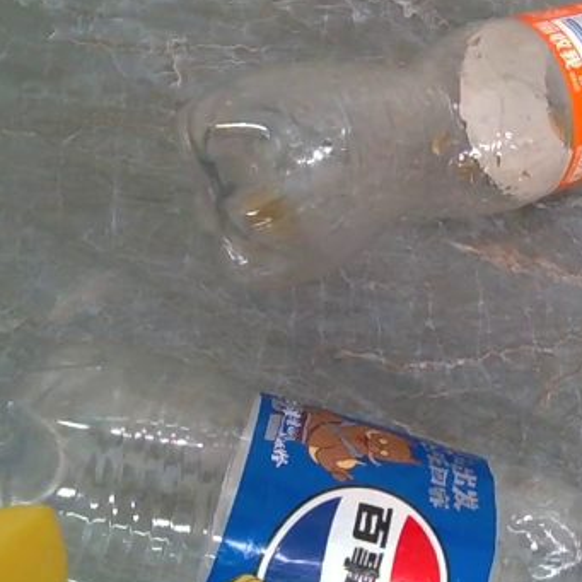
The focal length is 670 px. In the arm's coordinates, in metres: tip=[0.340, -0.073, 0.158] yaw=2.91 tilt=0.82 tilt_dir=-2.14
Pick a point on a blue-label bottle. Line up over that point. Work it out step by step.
Blue-label bottle: at (362, 547)
Spot straight below the gripper: (281, 525)
Offset right in the picture ≈ 0.022 m
Offset up in the picture ≈ -0.005 m
Picture right, in the arm's axes = (cos(yaw), sin(yaw)) = (cos(2.91), sin(2.91)) = (-0.973, 0.230)
Picture up, in the arm's axes = (-sin(yaw), cos(yaw)) = (-0.230, -0.973)
Move = offset right · picture right + offset up · picture up = 0.022 · (-0.973, 0.230) + (-0.005) · (-0.230, -0.973) = (-0.020, 0.010) m
Goal = tip + move = (0.340, -0.073) + (-0.020, 0.010) = (0.320, -0.063) m
Distance to move = √((-0.020)² + 0.010²) = 0.022 m
Already lined up (within 0.02 m)? 0.022 ≥ 0.02, so no
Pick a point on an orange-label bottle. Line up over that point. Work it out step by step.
Orange-label bottle: at (533, 120)
Spot straight below the gripper: (281, 525)
Offset right in the picture ≈ 0.078 m
Offset up in the picture ≈ 0.130 m
Picture right, in the arm's axes = (cos(yaw), sin(yaw)) = (cos(2.91), sin(2.91)) = (-0.973, 0.230)
Picture up, in the arm's axes = (-sin(yaw), cos(yaw)) = (-0.230, -0.973)
Move = offset right · picture right + offset up · picture up = 0.078 · (-0.973, 0.230) + 0.130 · (-0.230, -0.973) = (-0.106, -0.109) m
Goal = tip + move = (0.340, -0.073) + (-0.106, -0.109) = (0.234, -0.182) m
Distance to move = √((-0.106)² + (-0.109)²) = 0.152 m
Already lined up (within 0.02 m)? 0.152 ≥ 0.02, so no
